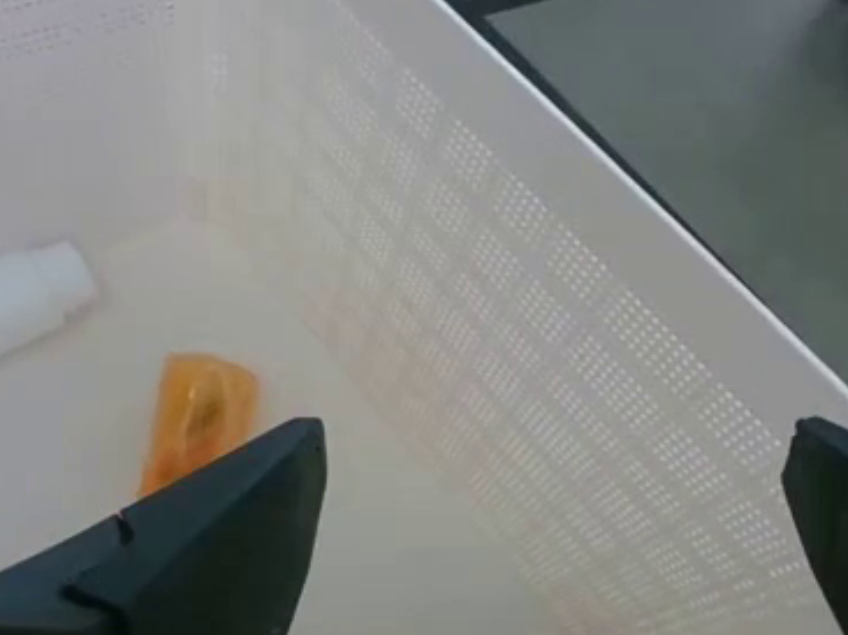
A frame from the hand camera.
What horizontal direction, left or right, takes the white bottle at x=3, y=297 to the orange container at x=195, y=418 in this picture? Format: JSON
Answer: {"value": "right"}
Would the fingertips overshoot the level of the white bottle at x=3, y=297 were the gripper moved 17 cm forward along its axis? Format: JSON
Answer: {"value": false}
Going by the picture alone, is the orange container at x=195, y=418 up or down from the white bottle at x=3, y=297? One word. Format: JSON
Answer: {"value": "down"}
